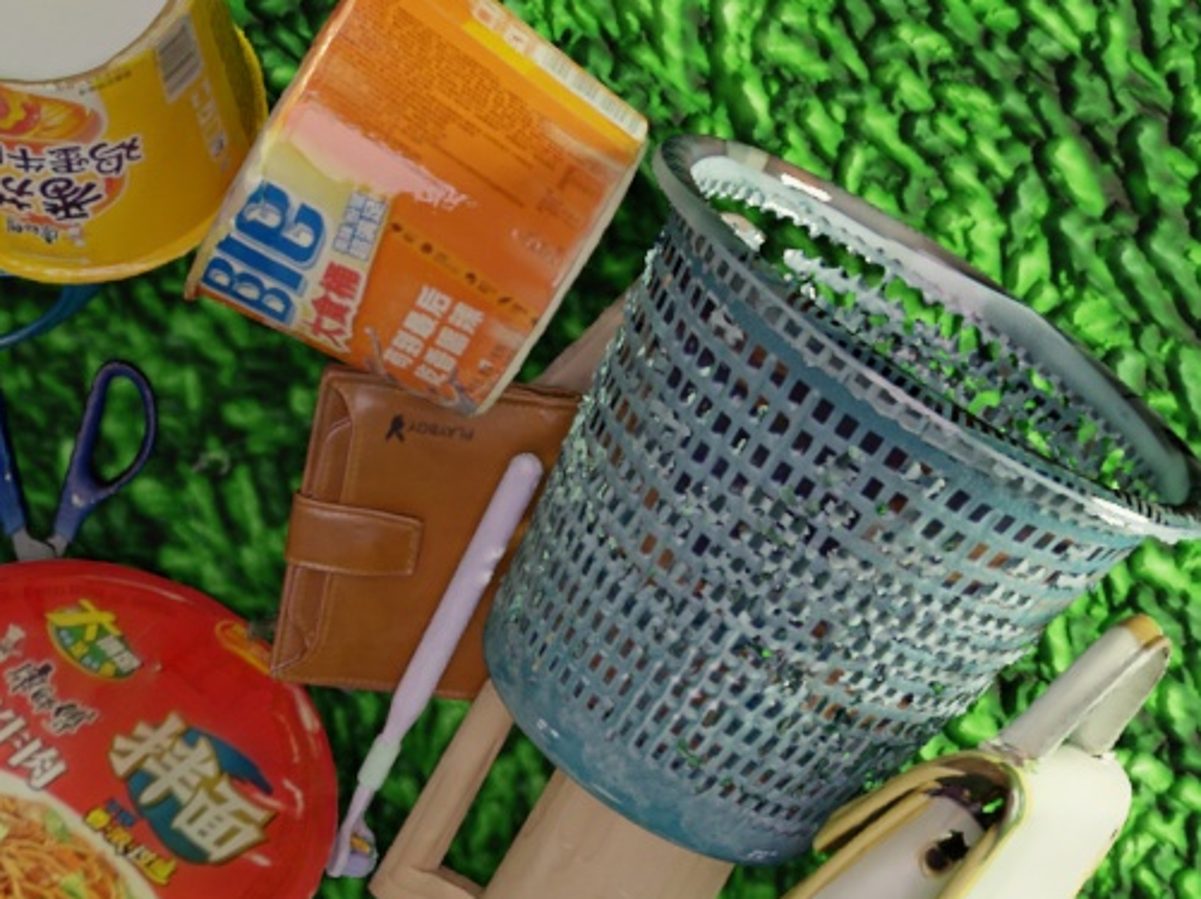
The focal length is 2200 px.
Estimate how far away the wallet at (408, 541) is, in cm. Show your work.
Endpoints: (526, 385), (451, 699)
Physical span ≈ 12.5 cm
Span in the image = √((526 - 451)² + (699 - 385)²) = 323 px
Depth = focal length × physical span / span in the image = 2200 × 12.5 / 323 = 85.1 cm
